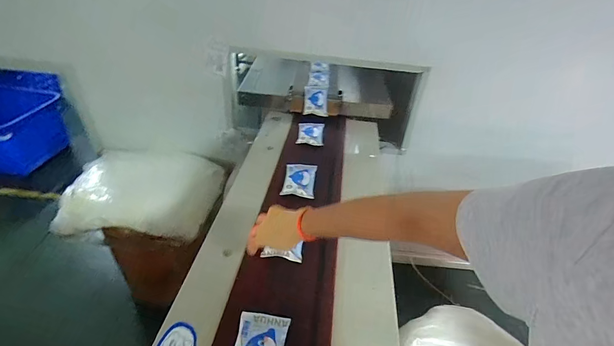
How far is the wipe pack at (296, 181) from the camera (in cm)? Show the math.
Edge pixels: (279, 193), (314, 197)
True size ~ 10.0 cm
Size in pixels = sqrt((314 - 279)**2 + (197 - 193)**2) = 35 px
Focal length ~ 320 px
Depth = focal length * true size / size in pixels = 320 * 10.0 / 35 = 91.4 cm
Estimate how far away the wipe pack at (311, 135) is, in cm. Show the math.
Edge pixels: (297, 135), (323, 135)
True size ~ 9.0 cm
Size in pixels = 323 - 297 = 26 px
Depth = focal length * true size / size in pixels = 320 * 9.0 / 26 = 110.8 cm
